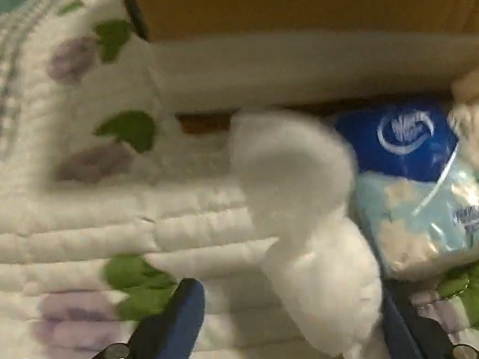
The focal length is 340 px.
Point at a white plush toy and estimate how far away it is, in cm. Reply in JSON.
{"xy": [292, 166], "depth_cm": 9.4}
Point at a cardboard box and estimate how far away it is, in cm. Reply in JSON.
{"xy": [277, 16], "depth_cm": 10.8}
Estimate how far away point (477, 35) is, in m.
0.125
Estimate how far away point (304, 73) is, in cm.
13.8
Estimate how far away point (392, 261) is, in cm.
10.7
